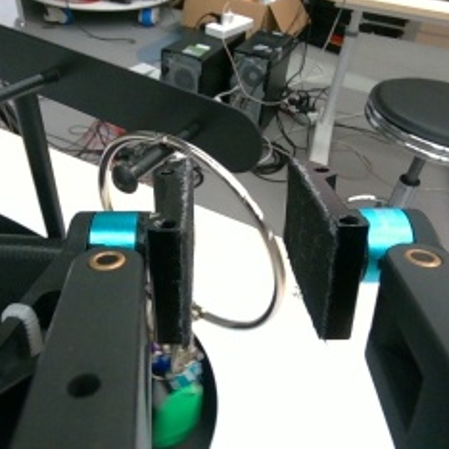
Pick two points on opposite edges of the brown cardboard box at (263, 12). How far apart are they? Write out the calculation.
True size ≈ 72.5 cm
Endpoints: (183, 8), (307, 15)
Size in the image = sqrt((307 - 183)^2 + (15 - 8)^2) = 124 px
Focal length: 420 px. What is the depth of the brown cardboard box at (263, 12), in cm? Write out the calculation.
Depth = focal length * true size / size in the image = 420 * 72.5 / 124 = 245.6 cm
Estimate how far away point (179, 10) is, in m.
2.927
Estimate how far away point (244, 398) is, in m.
0.260
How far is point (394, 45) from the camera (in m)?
1.487
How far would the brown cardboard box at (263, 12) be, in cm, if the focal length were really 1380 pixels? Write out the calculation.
Depth = focal length * true size / size in the image = 1380 * 72.5 / 124 = 806.9 cm
